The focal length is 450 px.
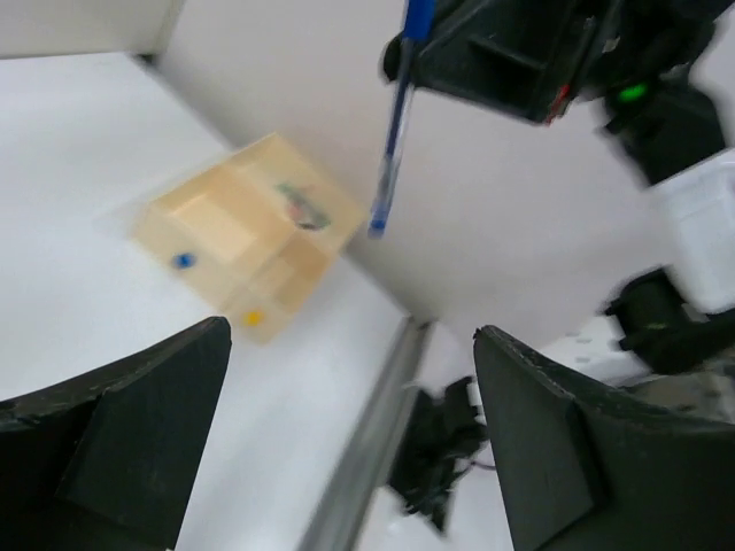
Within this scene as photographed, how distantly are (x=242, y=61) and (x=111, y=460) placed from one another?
83.8cm

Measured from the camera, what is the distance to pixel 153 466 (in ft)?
0.325

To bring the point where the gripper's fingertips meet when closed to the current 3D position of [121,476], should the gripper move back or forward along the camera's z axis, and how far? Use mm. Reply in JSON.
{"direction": "back", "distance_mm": 63}

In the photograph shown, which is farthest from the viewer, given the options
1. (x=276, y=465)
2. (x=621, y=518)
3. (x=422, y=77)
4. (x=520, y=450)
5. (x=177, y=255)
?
(x=177, y=255)

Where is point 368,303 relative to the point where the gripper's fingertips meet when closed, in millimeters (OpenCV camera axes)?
(7, 26, 657)

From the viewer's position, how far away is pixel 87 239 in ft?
1.745

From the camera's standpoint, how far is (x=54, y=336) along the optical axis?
448 mm

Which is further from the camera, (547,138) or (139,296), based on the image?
(547,138)

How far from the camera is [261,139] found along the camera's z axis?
2.531 ft

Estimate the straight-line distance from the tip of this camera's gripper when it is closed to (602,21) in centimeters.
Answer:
18.7

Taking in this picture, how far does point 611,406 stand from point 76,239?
59.1 centimetres

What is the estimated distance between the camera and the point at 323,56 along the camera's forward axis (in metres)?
0.741

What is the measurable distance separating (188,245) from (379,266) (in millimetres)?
429

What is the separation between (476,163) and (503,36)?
56.5 cm

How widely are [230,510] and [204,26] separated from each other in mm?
764

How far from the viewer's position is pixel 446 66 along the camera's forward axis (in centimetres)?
18.6

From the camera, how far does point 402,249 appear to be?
0.868m

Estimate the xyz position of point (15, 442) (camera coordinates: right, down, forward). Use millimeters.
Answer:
(-48, 22, 61)

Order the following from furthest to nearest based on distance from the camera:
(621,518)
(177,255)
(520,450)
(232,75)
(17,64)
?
(232,75), (17,64), (177,255), (520,450), (621,518)

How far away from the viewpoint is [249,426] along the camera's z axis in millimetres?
526

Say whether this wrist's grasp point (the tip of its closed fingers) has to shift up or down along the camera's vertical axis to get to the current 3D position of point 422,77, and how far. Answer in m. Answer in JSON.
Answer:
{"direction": "up", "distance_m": 0.098}

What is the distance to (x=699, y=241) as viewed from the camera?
0.365 metres

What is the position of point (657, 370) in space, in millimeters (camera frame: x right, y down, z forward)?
(293, 92, 452)

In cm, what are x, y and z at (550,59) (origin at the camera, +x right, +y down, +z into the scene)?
(8.6, -10.3, 20.9)

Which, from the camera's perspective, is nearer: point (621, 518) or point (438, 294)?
point (621, 518)

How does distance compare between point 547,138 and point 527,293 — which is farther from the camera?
point 527,293

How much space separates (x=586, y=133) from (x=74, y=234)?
2.326 ft
